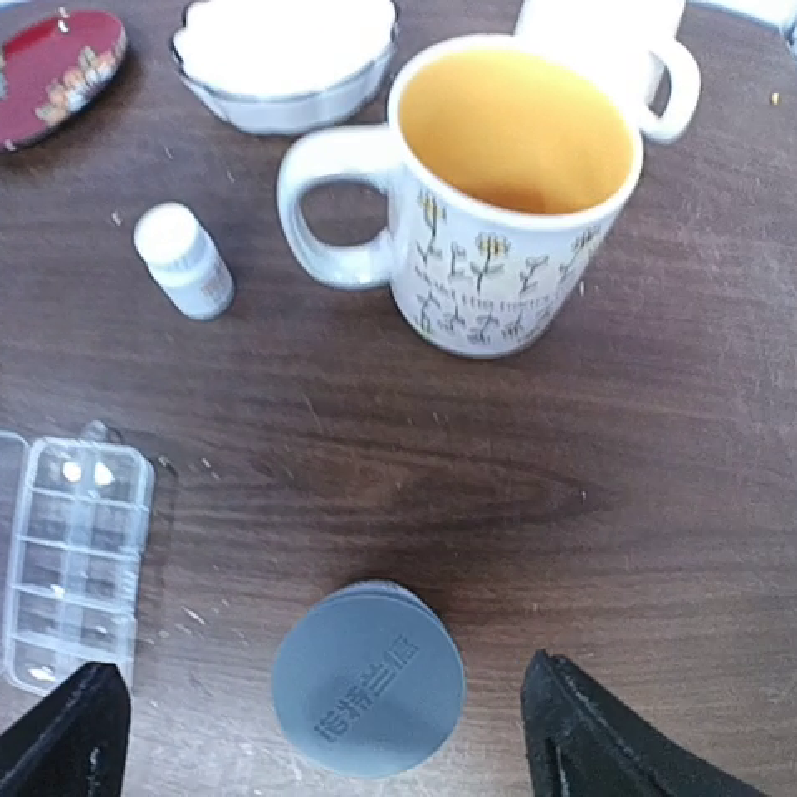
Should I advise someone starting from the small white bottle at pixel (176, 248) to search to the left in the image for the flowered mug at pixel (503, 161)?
no

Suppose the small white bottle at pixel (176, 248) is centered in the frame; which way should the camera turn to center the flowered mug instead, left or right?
right

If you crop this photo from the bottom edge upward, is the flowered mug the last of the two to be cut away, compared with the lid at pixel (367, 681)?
yes

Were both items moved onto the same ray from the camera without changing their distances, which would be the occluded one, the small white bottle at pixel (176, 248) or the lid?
the small white bottle

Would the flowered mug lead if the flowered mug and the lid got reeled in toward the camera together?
no

